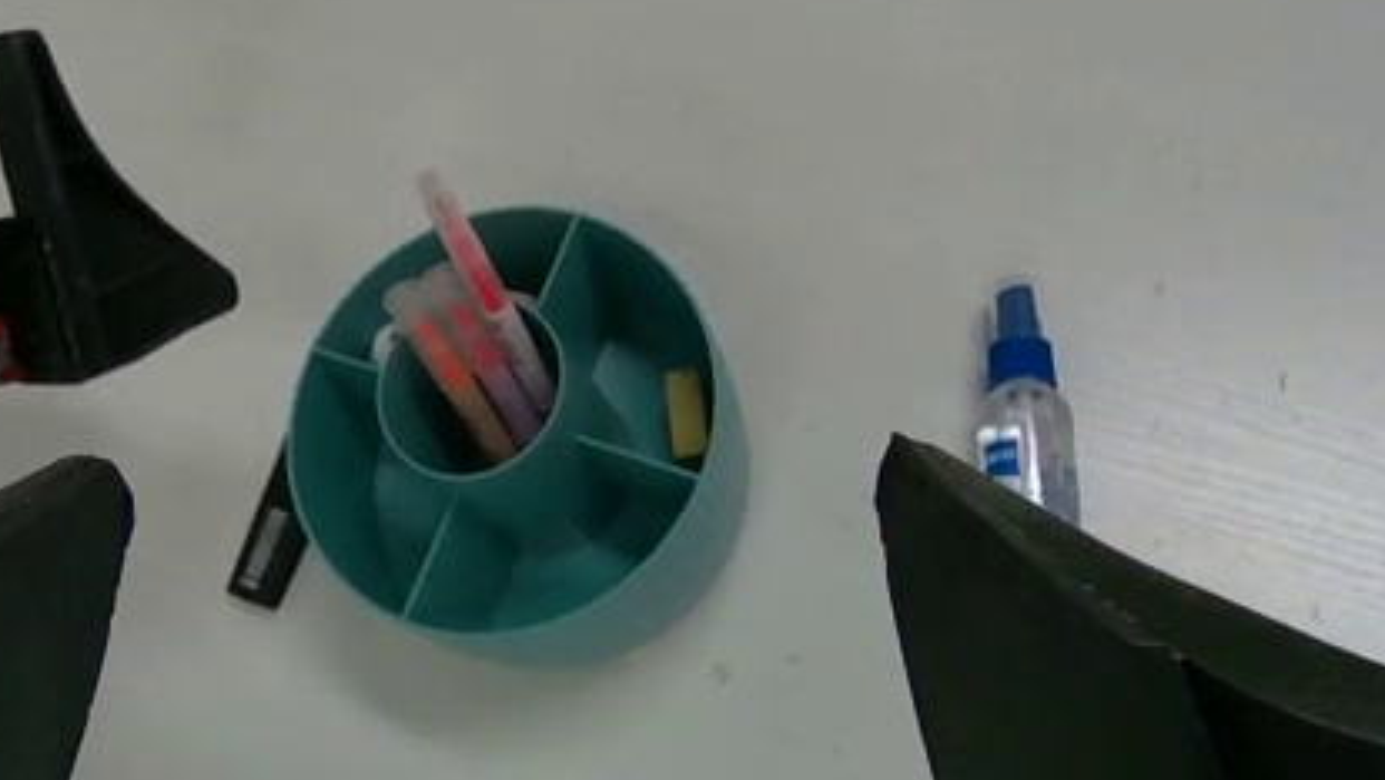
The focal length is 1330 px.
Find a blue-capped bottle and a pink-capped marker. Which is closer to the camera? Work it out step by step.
Blue-capped bottle: at (1025, 416), depth ≈ 44.8 cm
Pink-capped marker: at (446, 212), depth ≈ 39.4 cm
Depths: 39.4 < 44.8
Answer: pink-capped marker
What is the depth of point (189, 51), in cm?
66.6
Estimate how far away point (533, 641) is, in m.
0.410
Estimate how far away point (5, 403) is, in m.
0.611
